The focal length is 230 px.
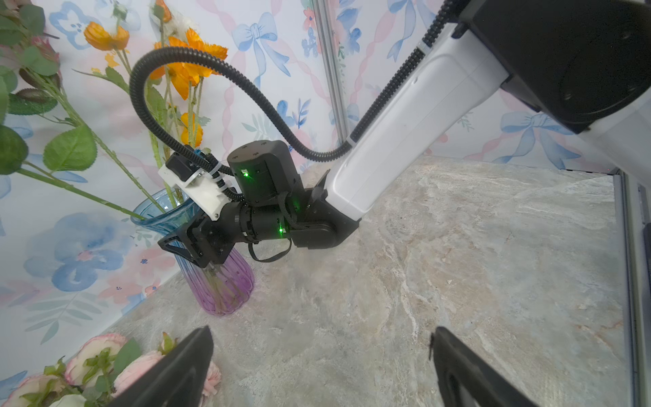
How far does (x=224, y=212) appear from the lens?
1.043 feet

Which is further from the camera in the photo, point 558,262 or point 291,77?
point 291,77

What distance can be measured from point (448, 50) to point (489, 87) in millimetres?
42

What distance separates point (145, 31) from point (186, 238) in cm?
42.7

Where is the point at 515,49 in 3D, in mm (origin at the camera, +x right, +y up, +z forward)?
(124, 95, 144)

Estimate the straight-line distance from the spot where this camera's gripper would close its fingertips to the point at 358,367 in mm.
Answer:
273

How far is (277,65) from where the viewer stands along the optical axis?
666 mm

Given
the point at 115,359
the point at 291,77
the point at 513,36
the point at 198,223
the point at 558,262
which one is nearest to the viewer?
the point at 513,36

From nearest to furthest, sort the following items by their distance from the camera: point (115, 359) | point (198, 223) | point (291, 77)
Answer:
point (198, 223) < point (115, 359) < point (291, 77)

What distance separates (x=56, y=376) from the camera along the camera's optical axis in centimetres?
38.4

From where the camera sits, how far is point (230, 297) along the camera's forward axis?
421 millimetres

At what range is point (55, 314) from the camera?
0.439m

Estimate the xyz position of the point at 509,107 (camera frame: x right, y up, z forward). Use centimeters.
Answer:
(46.2, 23.1, 55.5)

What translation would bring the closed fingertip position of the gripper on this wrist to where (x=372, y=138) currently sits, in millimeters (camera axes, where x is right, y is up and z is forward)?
(51, 114, 123)

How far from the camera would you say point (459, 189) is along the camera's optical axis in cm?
53.1

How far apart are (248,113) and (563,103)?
63.2 cm

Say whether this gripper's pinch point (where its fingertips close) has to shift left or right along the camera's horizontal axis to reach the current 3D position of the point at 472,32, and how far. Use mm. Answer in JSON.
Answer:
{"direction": "right", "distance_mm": 104}

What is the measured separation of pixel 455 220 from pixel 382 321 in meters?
0.254

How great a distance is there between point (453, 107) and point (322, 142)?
70.8cm

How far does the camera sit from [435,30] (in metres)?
0.178

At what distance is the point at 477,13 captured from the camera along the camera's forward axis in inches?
5.44

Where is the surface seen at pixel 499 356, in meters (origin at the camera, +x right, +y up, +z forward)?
(0.225, -0.173, 0.285)

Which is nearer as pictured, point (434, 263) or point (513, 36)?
point (513, 36)

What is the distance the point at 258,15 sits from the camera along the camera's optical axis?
0.596 m

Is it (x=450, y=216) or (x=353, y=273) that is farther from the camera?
(x=450, y=216)

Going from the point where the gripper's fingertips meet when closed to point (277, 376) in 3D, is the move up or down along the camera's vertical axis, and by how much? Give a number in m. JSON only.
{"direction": "down", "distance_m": 0.177}

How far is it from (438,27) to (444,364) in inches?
8.30
